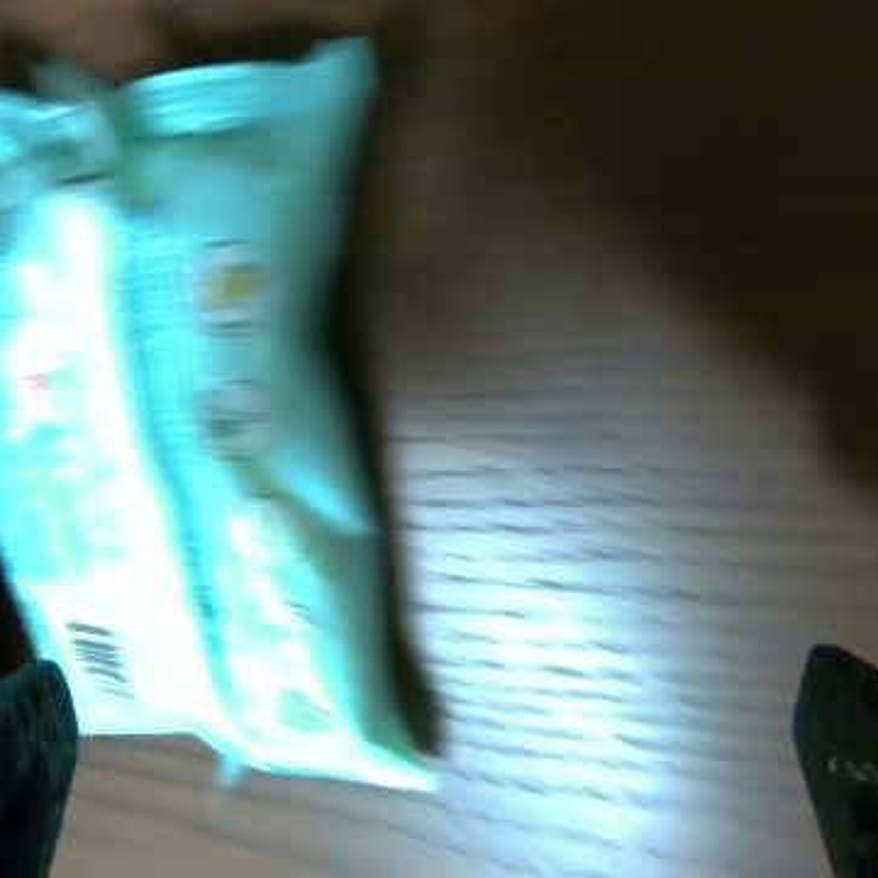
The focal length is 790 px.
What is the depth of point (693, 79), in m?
0.112
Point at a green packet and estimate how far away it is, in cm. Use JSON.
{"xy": [125, 210], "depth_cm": 11.2}
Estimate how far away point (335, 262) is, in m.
0.135
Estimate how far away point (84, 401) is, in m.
0.125
